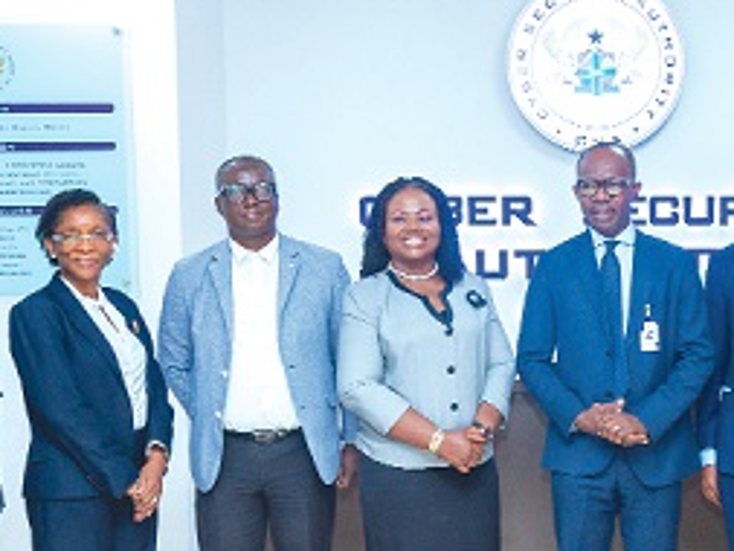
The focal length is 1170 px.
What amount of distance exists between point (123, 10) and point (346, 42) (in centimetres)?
118

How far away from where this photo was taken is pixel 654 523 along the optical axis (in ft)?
10.7

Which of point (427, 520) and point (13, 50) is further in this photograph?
point (13, 50)

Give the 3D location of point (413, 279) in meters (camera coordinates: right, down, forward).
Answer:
(0.14, 0.01, 3.43)

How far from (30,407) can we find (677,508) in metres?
1.82

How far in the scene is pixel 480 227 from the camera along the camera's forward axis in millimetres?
5723

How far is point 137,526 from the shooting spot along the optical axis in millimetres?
3372

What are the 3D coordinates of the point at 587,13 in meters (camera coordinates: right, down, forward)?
(1.06, -1.25, 5.63)

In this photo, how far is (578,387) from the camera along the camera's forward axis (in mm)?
3330

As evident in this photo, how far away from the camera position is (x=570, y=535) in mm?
3334

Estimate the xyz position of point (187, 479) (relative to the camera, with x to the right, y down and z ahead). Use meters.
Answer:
(-0.74, 0.86, 4.99)

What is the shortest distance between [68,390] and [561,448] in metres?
1.36

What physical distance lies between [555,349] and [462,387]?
12.3 inches

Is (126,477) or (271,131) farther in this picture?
(271,131)

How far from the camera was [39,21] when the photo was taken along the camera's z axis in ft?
16.4

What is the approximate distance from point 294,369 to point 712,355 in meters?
1.22

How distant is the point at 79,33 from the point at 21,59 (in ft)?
0.83

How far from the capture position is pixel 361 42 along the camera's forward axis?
5.77 meters

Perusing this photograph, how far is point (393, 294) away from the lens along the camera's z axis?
3.40 metres

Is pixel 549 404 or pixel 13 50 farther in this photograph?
pixel 13 50

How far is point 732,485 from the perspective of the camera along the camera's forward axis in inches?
131
